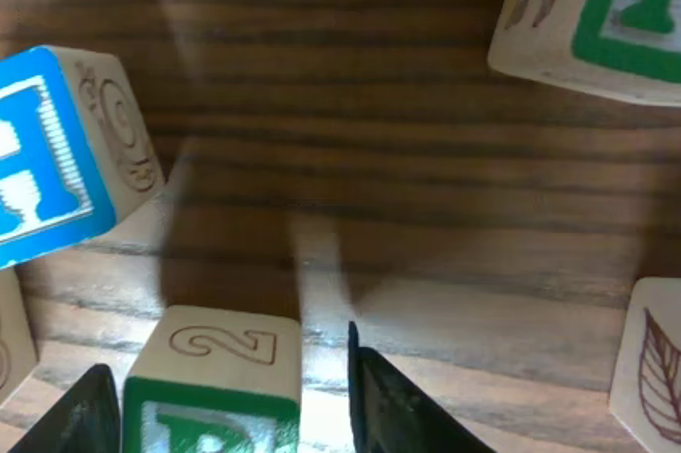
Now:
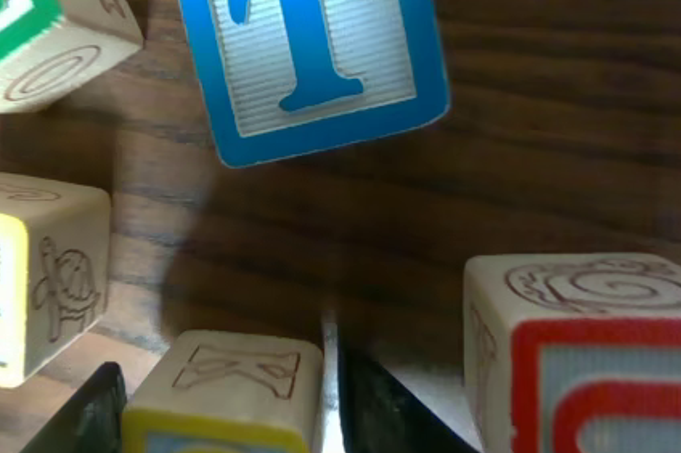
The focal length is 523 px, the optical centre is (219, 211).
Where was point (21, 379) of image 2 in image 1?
moved
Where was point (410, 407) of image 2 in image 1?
on the gripper
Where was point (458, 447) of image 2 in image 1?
on the gripper
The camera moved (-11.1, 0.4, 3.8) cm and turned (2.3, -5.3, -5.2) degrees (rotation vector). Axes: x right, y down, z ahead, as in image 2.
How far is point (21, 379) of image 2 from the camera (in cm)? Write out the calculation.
Match in image 1: it moved, so can't triangulate
Depth by eye ≈ 8.7 cm
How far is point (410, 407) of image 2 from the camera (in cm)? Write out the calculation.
Match in image 1: it moves with the camera, so can't triangulate
Depth by eye ≈ 7.1 cm
